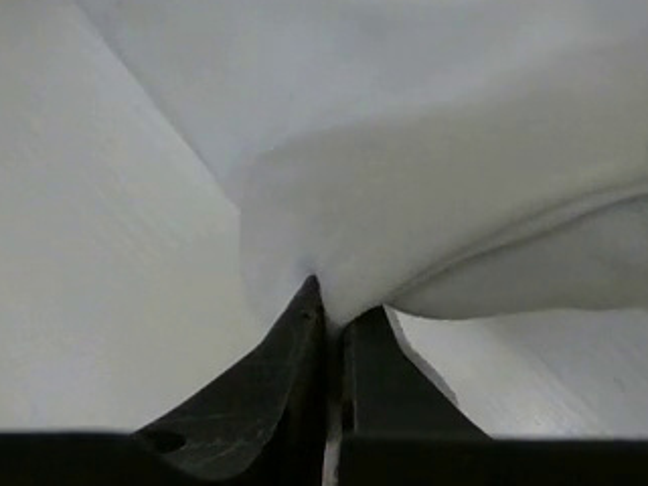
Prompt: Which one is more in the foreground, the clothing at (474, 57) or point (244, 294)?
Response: The clothing at (474, 57) is in front.

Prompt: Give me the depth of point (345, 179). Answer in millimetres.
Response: I'd say 254 millimetres.

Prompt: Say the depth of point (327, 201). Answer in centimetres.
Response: It's roughly 25.6 centimetres from the lens.

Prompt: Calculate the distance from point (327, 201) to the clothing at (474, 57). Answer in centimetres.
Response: About 6.5 centimetres, straight-line.

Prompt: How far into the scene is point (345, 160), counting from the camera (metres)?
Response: The depth is 0.253 metres.

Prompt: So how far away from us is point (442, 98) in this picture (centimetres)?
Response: The camera is 23.9 centimetres from point (442, 98).

